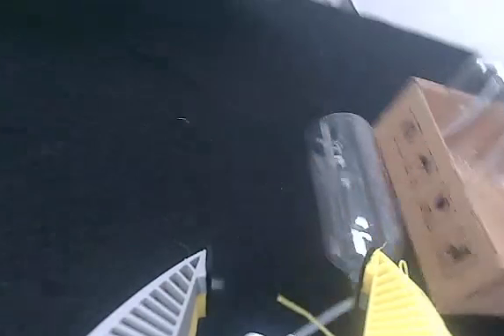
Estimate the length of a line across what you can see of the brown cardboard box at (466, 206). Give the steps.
Real span: about 15.0 cm
Opposite edges: (441, 86), (489, 314)
Apparent span = sqrt((489 - 441)^2 + (314 - 86)^2) = 233 px
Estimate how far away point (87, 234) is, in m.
0.18
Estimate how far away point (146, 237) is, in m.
0.19
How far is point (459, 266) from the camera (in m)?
0.22
